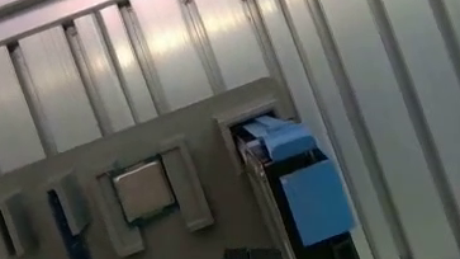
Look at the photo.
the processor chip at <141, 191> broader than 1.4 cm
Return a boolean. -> True
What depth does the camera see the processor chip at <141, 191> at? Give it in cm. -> ~31.8 cm.
